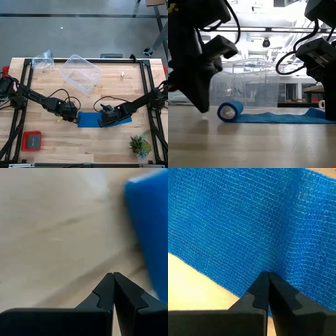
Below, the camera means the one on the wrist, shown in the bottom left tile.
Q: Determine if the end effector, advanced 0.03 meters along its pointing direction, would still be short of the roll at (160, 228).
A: No.
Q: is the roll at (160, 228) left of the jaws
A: No.
